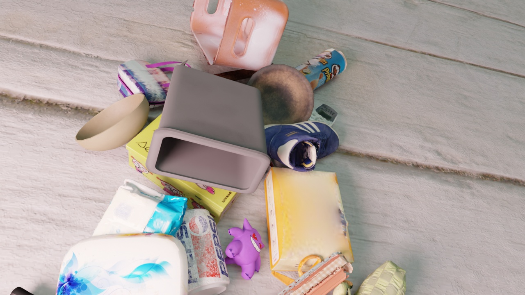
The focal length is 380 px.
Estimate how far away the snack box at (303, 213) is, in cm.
73.6
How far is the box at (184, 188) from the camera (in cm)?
73.5
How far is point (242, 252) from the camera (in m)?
0.650
